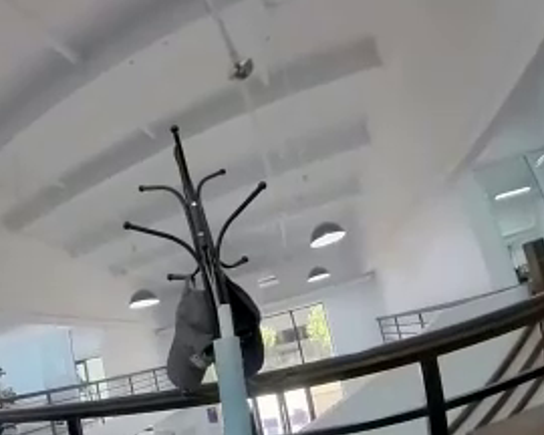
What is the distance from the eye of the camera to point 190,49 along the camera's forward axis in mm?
2924

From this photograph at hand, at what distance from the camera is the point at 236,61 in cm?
225.7

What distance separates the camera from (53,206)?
3.679 metres

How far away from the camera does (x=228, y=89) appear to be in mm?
3574

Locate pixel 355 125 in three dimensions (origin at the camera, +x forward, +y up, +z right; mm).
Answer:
(4930, 1357, 1261)

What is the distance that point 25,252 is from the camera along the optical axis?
4151mm

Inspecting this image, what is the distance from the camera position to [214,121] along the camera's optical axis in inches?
151.73

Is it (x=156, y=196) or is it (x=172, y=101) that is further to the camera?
(x=156, y=196)

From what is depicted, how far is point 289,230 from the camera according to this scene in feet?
21.174

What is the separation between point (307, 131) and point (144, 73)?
8.059ft

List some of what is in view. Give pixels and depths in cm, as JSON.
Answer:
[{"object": "black coat stand", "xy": [196, 212], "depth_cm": 84.5}, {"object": "slim light-blue umbrella", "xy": [232, 385], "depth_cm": 62.2}]

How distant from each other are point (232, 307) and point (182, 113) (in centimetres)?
329.2

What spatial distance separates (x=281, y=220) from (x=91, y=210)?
355.1 cm

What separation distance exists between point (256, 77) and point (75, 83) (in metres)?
1.941

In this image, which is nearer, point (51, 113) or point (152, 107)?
point (51, 113)

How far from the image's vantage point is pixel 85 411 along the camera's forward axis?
3.022 ft

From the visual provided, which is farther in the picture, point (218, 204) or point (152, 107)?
point (218, 204)

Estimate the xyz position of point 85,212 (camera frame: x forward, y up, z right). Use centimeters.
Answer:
(420.5, 21.4, -281.4)
